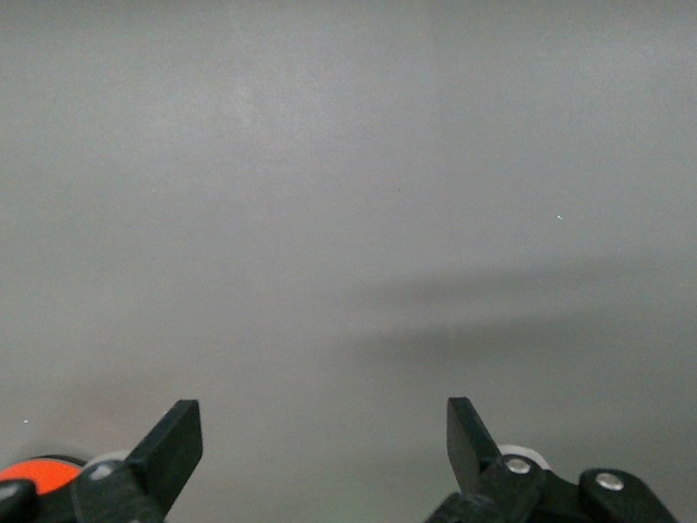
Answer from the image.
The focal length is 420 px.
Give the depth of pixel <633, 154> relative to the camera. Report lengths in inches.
approximately 18.8 in
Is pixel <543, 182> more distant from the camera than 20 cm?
yes
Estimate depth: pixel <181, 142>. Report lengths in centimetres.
approximately 47.7 cm
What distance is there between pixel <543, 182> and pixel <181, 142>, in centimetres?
approximately 41.7 cm
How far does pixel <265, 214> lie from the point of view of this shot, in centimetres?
approximately 49.2 cm
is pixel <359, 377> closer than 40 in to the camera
yes
